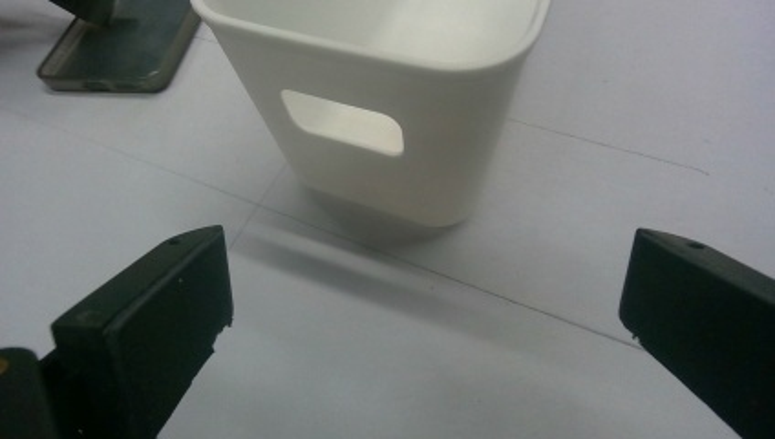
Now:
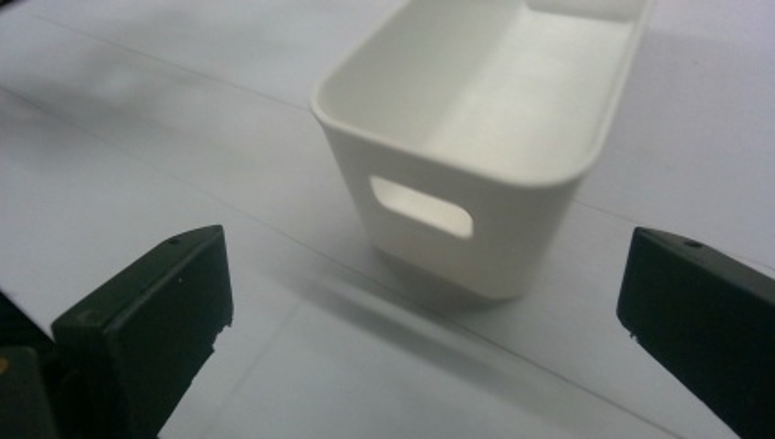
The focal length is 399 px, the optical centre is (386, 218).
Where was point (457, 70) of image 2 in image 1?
out of view
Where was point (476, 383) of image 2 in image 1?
[423, 316]
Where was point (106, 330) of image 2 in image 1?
on the gripper
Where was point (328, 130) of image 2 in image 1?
[217, 33]
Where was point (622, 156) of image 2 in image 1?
[560, 71]
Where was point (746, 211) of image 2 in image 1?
[679, 118]
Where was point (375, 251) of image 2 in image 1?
[306, 191]
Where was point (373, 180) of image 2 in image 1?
[286, 97]
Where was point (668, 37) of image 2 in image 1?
out of view
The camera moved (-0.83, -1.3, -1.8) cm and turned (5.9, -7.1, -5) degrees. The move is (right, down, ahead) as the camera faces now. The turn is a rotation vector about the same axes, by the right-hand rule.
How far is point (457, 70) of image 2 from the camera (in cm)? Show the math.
Same point in image 1: out of view, so can't triangulate
Depth ≈ 26.5 cm
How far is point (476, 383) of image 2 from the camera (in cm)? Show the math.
Same point in image 1: (423, 316)
Lens distortion: small
Corrected for the turn = (423, 316) rotated by (-5.9, 7.1, 5) degrees = (465, 368)
Shift in y = 368 − 383 = -15 px
Pixels from centre = 368 − 218 = 150 px
Depth = (focal length × move down − pixels from centre × move ahead) / shift = (399 × (-1.3) − 150 × (-1.8)) / (-15) = (-518.7 − (-270)) / (-15) = -248.7 / (-15) = 16.6 cm
